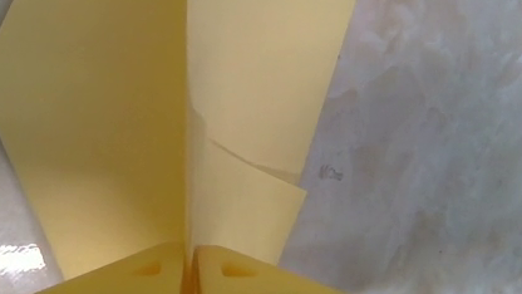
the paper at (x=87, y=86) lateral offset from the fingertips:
left: 1.0 in
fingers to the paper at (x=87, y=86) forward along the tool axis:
1.3 in
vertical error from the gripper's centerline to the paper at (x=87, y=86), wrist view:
up: 0.9 in
